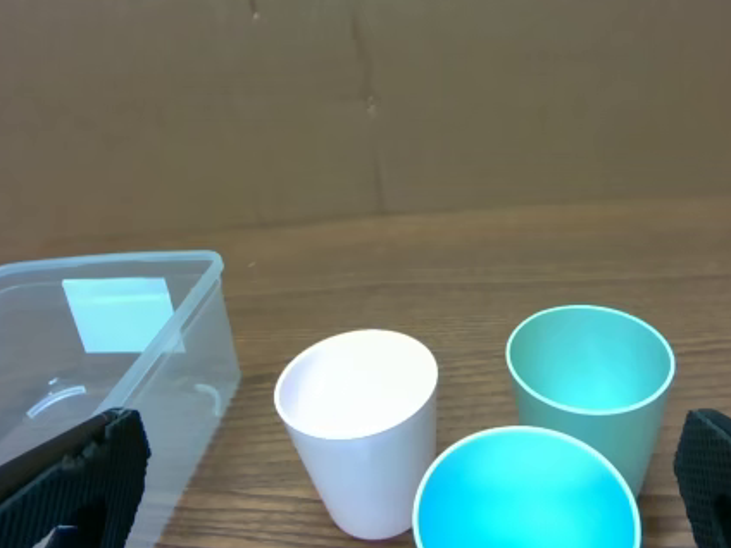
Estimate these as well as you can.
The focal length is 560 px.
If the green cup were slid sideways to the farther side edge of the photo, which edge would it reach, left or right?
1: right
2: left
2
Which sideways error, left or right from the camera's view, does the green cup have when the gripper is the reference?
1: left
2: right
2
